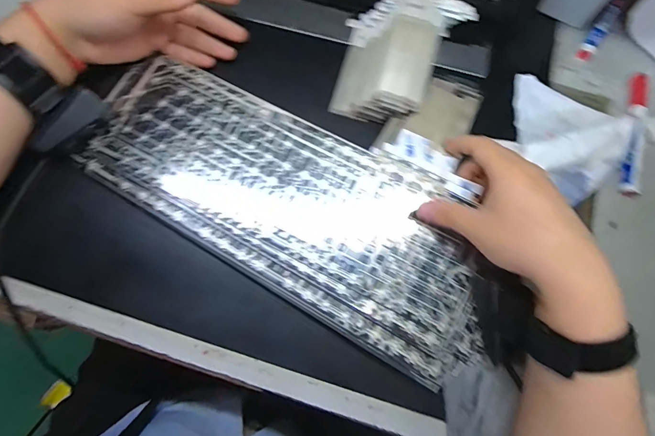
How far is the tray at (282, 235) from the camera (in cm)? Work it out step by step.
Endpoints: (106, 98), (478, 336)
Actual span ≈ 40.2 cm
Apparent span = sqrt((478 - 106)^2 + (336 - 98)^2) = 442 px
Focal length ≈ 380 px
Distance = focal length * actual span / apparent span = 380 * 40.2 / 442 = 34.6 cm
